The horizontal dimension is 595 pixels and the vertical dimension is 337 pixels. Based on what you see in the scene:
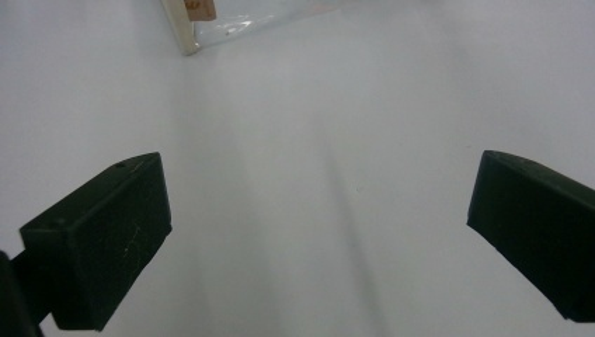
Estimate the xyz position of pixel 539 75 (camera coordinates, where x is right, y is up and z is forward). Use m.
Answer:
(0.173, 0.066, 0.215)

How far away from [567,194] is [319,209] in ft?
0.46

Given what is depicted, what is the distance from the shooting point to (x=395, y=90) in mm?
215

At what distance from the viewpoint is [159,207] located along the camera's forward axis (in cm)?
8.2

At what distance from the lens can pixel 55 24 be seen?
231 millimetres

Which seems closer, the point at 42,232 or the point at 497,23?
the point at 42,232

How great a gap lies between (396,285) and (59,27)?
30.4 centimetres

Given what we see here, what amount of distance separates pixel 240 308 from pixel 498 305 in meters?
0.16

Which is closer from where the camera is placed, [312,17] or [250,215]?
[250,215]

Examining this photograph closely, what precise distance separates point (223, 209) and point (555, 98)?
9.45 inches

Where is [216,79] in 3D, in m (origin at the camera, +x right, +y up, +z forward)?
(-0.057, 0.064, 0.219)

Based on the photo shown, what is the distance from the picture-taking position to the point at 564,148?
0.667 ft

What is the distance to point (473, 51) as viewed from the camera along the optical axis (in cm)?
22.1

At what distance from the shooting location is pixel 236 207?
19.8 centimetres

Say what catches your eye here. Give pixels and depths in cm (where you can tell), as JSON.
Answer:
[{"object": "clear bag", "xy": [188, 27]}, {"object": "bare white table", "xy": [337, 141], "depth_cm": 20.7}]

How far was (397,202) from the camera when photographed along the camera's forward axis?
0.20m

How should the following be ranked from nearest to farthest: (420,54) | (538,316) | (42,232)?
1. (42,232)
2. (538,316)
3. (420,54)

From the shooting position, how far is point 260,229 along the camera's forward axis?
0.638 ft
